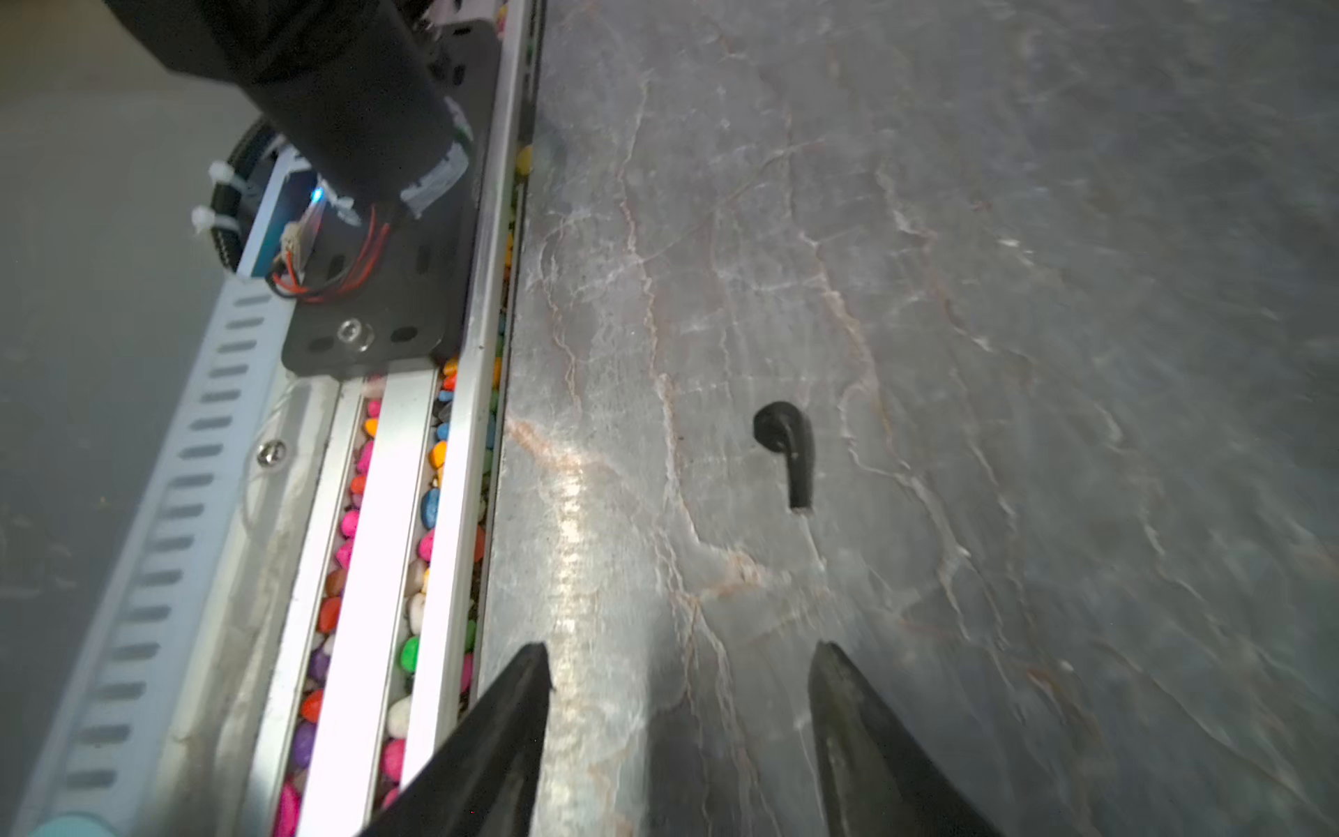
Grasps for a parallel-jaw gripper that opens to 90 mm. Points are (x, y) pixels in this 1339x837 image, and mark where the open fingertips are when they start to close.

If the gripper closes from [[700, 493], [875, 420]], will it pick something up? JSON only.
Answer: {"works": true}

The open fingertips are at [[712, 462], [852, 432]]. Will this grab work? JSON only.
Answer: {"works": true}

